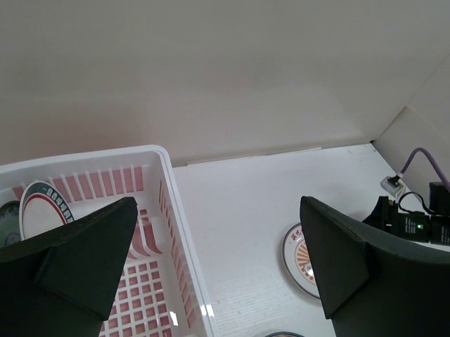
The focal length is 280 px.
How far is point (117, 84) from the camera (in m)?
0.48
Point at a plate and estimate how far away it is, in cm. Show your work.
Location: (296, 255)
Edges: (289, 230), (305, 291)
Apparent size = sqrt((305 - 289)^2 + (291 - 230)^2) = 63 px
Physical size ≈ 12.9 cm
Distance = focal length * physical size / apparent size = 280 * 12.9 / 63 = 57.3 cm
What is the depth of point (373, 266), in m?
0.08
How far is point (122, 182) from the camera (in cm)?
54.8
